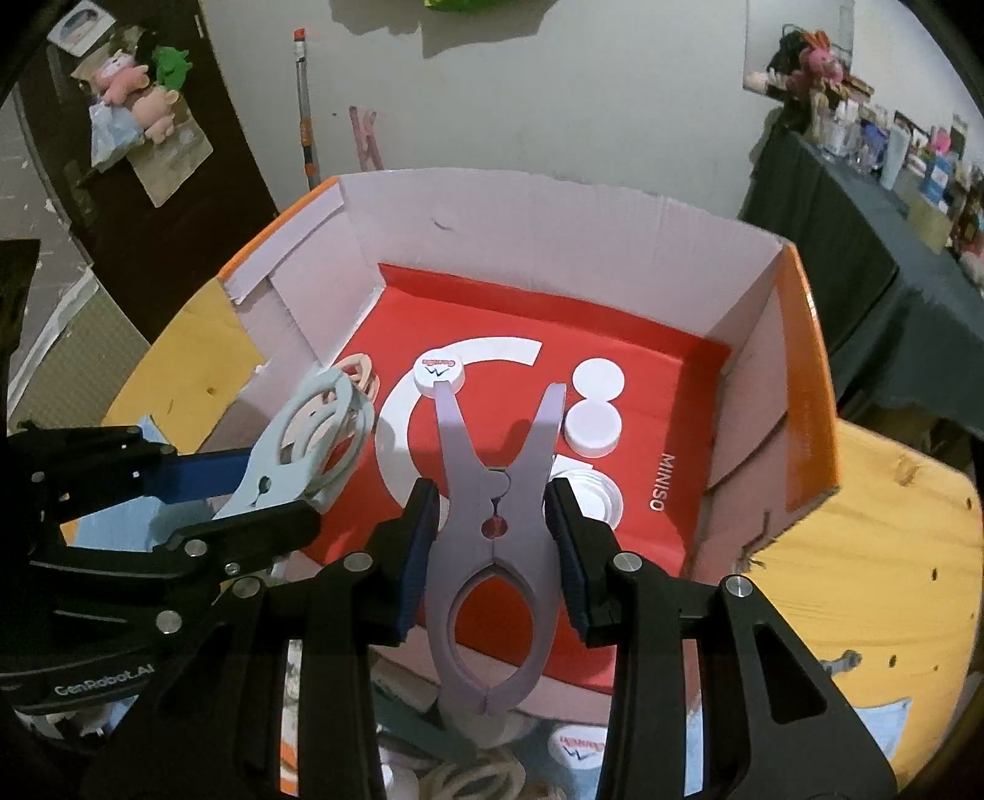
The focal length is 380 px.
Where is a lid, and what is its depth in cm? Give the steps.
Position in the image: (592, 426)
Edge pixels: (592, 399), (592, 458)
Size in pixels = 458 - 399 = 59 px
True size ~ 3.2 cm
Depth = focal length * true size / size in pixels = 380 * 3.2 / 59 = 20.6 cm
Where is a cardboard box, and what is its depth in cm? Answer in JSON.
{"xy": [626, 271], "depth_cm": 19.5}
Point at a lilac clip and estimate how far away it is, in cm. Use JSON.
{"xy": [462, 559], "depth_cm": 9.7}
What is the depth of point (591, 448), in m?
0.19
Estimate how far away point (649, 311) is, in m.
0.21
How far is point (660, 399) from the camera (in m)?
0.21
